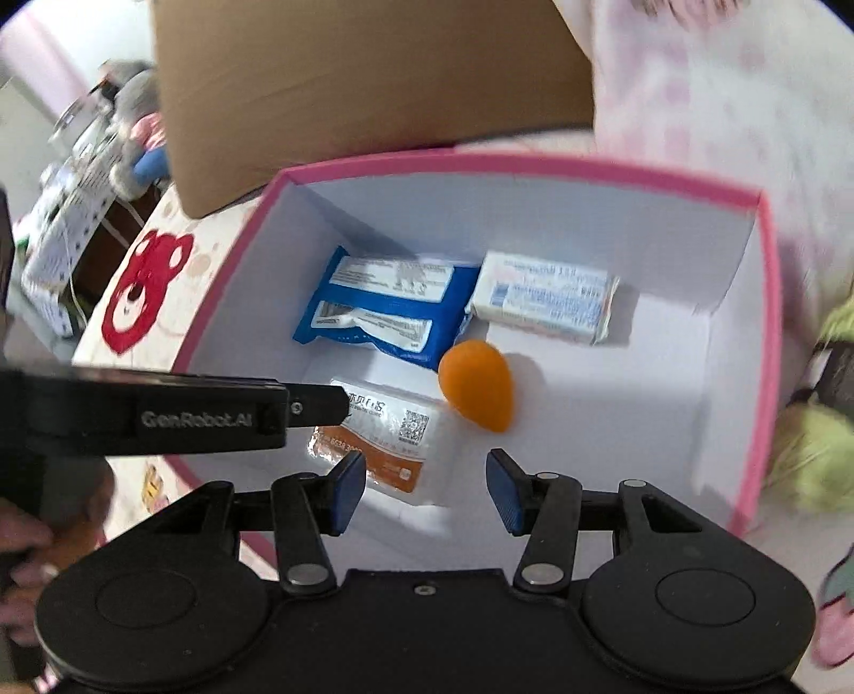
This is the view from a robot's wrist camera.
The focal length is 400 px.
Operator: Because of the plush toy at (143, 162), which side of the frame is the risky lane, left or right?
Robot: left
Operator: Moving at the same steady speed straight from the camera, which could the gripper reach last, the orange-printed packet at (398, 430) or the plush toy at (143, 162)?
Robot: the plush toy
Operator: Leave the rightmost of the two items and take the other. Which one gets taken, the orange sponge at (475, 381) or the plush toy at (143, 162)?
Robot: the plush toy
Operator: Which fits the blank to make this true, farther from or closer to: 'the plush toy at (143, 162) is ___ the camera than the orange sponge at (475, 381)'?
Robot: farther from
